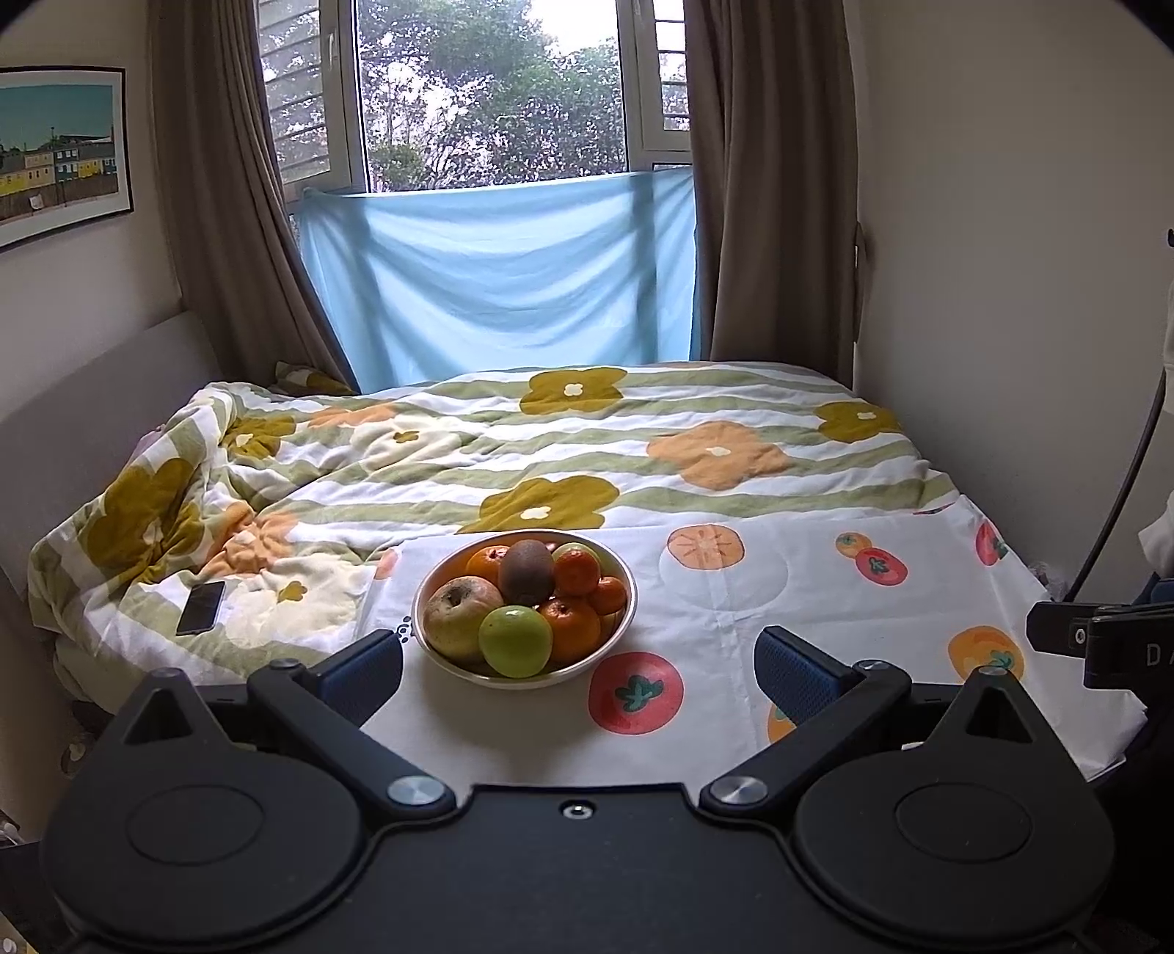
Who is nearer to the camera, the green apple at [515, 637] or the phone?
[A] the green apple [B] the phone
A
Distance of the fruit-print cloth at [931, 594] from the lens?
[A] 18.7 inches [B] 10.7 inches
A
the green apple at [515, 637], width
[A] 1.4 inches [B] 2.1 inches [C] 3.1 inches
B
